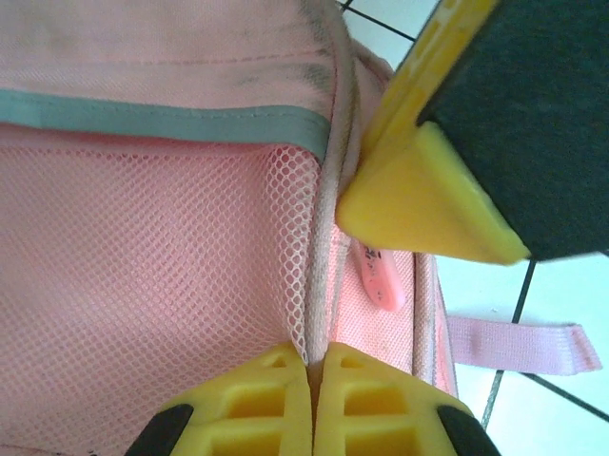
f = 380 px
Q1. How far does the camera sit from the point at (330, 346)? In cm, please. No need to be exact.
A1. Looks like 9 centimetres.

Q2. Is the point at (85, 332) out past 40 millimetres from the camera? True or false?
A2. true

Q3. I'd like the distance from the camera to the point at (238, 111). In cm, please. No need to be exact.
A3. 9 centimetres.

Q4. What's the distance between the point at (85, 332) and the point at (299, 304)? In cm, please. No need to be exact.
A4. It comes to 6 centimetres.

